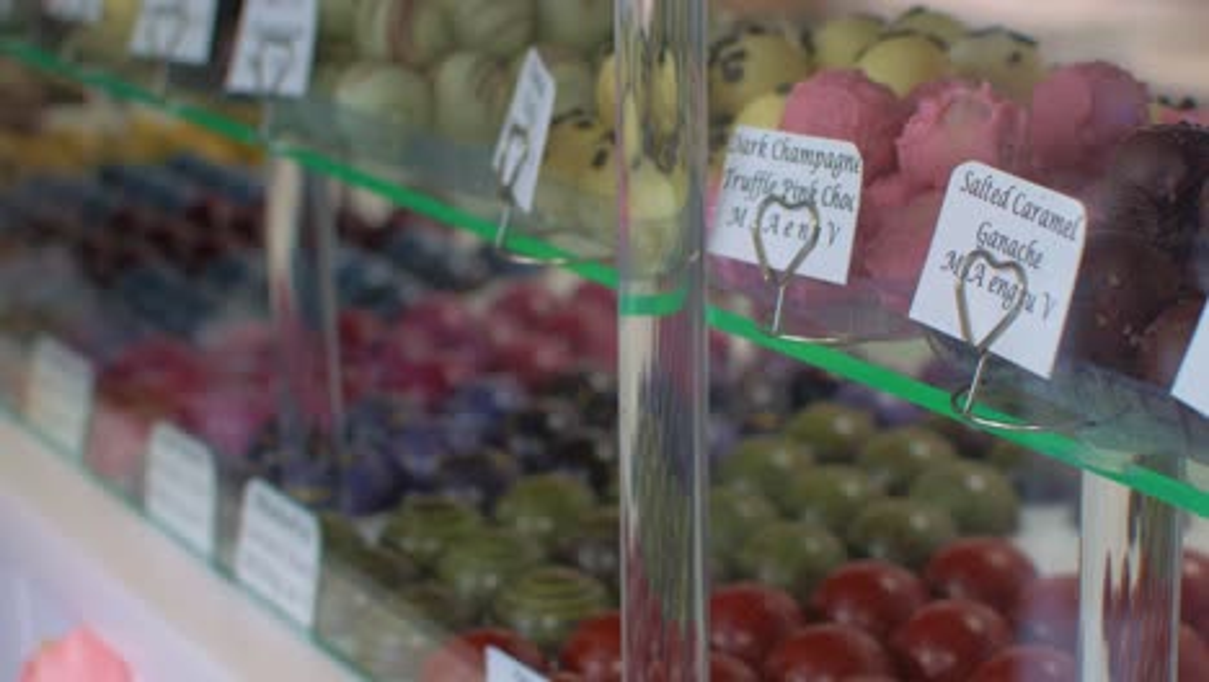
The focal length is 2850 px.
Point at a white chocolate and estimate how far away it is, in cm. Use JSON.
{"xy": [753, 68], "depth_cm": 86.2}
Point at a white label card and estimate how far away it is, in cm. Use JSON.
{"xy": [993, 285], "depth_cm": 64.0}
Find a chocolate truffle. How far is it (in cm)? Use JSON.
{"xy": [1119, 298], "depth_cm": 62.6}
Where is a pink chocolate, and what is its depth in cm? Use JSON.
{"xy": [962, 135], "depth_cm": 69.5}
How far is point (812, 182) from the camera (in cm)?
70.4
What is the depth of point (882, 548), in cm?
97.4
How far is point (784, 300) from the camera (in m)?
0.715
